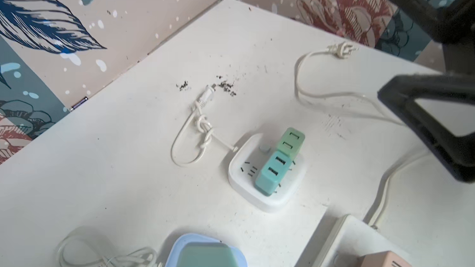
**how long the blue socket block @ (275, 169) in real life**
Approximately 54 millimeters.

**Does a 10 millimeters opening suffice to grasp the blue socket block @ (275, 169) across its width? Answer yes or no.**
No.

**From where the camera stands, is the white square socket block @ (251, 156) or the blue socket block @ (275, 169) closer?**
The blue socket block.

